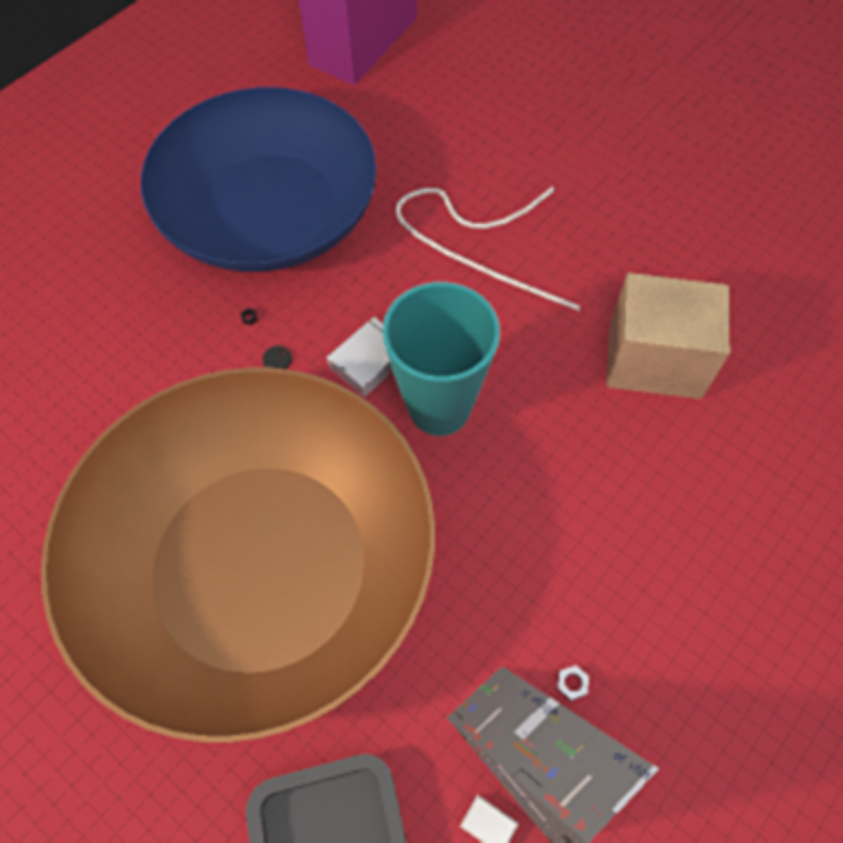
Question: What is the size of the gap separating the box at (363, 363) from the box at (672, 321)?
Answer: ~16.3cm

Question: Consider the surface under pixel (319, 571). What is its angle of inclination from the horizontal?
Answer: ~0°

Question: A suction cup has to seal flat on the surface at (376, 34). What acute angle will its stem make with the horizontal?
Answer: ~0°

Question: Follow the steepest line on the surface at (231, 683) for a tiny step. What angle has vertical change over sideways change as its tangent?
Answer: ~39°

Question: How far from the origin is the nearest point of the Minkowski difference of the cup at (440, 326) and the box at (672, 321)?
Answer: ~10.2cm

